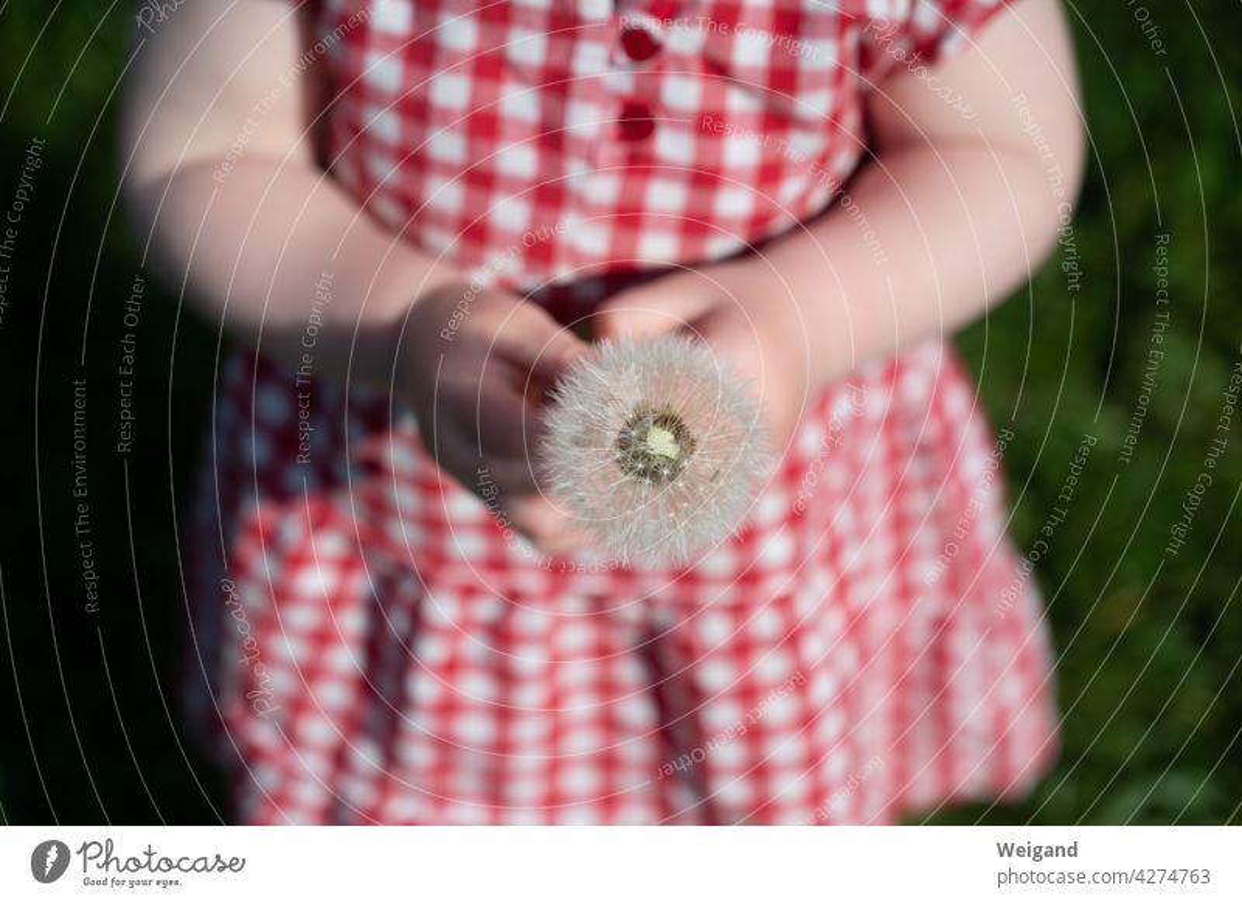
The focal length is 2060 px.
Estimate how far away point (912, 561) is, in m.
0.54
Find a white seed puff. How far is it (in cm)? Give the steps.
Pixel: (652, 449)
Edge pixels: (612, 343), (696, 555)
Size in the image = sqrt((696 - 612)^2 + (555 - 343)^2) = 228 px
Actual size ≈ 4.3 cm
Distance = focal length * actual size / size in the image = 2060 * 4.3 / 228 = 38.9 cm
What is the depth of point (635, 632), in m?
0.50
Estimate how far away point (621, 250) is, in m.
0.46
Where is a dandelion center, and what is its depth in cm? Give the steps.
Pixel: (654, 444)
Edge pixels: (637, 477), (673, 410)
Size in the image = sqrt((673 - 637)^2 + (477 - 410)^2) = 76 px
Actual size ≈ 1.4 cm
Distance = focal length * actual size / size in the image = 2060 * 1.4 / 76 = 37.9 cm
